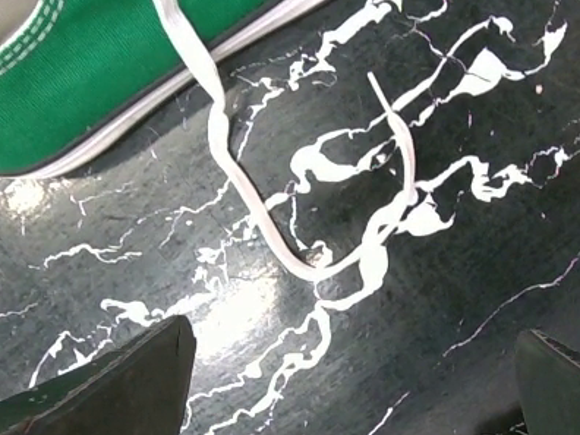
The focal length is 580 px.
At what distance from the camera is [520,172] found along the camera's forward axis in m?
0.225

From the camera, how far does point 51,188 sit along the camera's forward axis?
0.839ft

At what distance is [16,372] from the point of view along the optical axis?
0.873 ft

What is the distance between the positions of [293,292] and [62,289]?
0.333ft

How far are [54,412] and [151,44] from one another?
0.145 meters

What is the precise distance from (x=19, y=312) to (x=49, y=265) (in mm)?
26

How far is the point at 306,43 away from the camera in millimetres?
234

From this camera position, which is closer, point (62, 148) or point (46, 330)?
point (62, 148)

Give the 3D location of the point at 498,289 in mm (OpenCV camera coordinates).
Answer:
(87, 30, 230)

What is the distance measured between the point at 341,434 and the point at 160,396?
14.0 cm

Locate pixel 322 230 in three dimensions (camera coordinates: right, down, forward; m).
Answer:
(0.014, 0.006, 0.240)

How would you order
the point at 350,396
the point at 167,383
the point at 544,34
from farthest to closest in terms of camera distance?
the point at 350,396 → the point at 544,34 → the point at 167,383

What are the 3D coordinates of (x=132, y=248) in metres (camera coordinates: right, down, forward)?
(-0.066, 0.014, 0.253)

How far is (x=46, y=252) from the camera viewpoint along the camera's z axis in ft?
0.849

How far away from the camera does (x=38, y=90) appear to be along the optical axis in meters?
0.202

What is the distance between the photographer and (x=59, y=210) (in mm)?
256

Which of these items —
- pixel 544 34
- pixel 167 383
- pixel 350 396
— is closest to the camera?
pixel 167 383

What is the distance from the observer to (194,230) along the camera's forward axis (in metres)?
0.248

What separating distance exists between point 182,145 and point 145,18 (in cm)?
5.7

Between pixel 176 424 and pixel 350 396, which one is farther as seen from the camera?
pixel 350 396

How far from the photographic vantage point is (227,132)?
0.237 meters

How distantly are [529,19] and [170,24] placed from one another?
0.440ft

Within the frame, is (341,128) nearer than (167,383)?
No
